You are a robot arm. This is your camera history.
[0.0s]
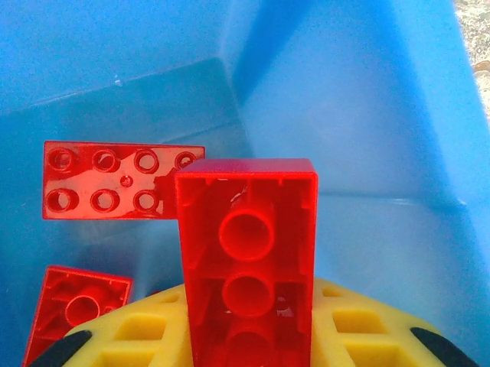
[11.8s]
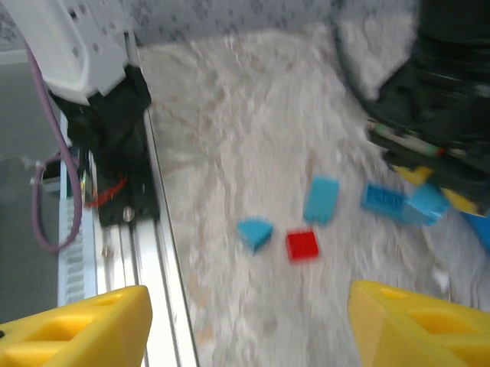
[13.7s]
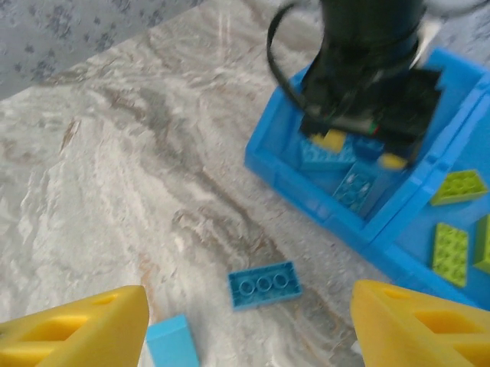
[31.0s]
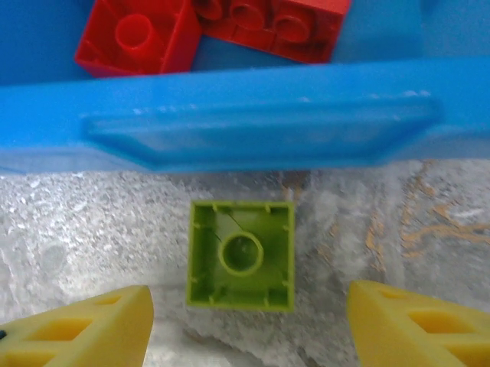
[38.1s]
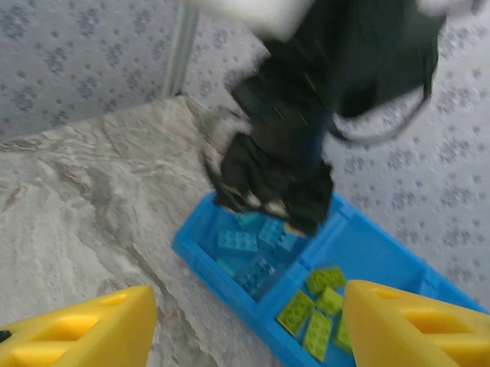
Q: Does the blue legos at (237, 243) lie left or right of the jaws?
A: left
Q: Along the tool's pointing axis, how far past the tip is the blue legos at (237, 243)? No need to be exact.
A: approximately 31 cm
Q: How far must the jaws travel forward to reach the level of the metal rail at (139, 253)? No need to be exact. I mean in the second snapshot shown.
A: approximately 21 cm
